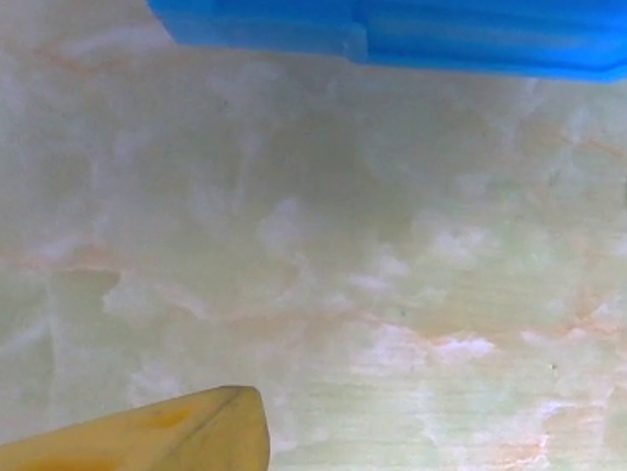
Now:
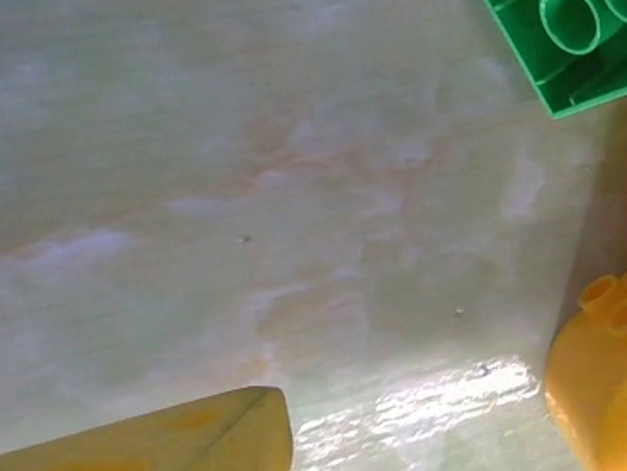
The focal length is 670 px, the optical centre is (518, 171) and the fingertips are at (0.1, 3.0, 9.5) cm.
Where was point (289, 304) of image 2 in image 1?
[564, 414]
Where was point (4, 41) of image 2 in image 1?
[470, 218]
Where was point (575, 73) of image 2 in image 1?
out of view
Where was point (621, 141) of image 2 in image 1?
out of view
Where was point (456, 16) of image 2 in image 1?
out of view
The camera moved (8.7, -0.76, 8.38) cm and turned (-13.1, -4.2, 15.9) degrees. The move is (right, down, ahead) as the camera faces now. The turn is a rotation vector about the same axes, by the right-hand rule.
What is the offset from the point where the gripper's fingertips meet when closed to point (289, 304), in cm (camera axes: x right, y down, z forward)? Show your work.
Match in image 1: (564, 414)
Lens distortion: small
Corrected for the turn = (564, 414) rotated by (13.1, 4.2, -15.9) degrees = (651, 227)
Shift in x = 651 - 289 = 362 px
Pixels from centre = 651 - 518 = 133 px
Depth = (focal length · move right - pixels from centre · move ahead) / shift = (670 · 8.7 - 133 · 8.38) / 362 = (5829 - 1114.54) / 362 = 4714.46 / 362 = 13.0 cm
Right of the camera = (x - centre x) · depth / focal length = (289 - 518) · 13.0 / 670 = -4.4 cm
Down from the camera = (y - centre y) · depth / focal length = (304 - 171) · 13.0 / 670 = 2.6 cm
Offset = (right, down, depth) - fingertips = (-4.4, 2.6, 13.0) - (0.1, 3.0, 9.5) = (-4.5, -0.4, 3.5) cm
Would closing now pinch that exact spot? no
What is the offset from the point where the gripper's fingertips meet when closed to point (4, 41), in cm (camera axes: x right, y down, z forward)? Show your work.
Match in image 1: (470, 218)
Lens distortion: small
Corrected for the turn = (470, 218) rotated by (13.1, 4.2, -15.9) degrees = (512, 70)
Shift in x = 512 - 4 = 508 px
Pixels from centre = 512 - 518 = -6 px
Depth = (focal length · move right - pixels from centre · move ahead) / shift = (670 · 8.7 - (-6) · 8.38) / 508 = (5829 - (-50.28)) / 508 = 5879.28 / 508 = 11.6 cm
Right of the camera = (x - centre x) · depth / focal length = (4 - 518) · 11.6 / 670 = -8.9 cm
Down from the camera = (y - centre y) · depth / focal length = (41 - 171) · 11.6 / 670 = -2.3 cm
Offset = (right, down, depth) - fingertips = (-8.9, -2.3, 11.6) - (0.1, 3.0, 9.5) = (-9.0, -5.3, 2.1) cm
Would closing now pinch that exact spot? no
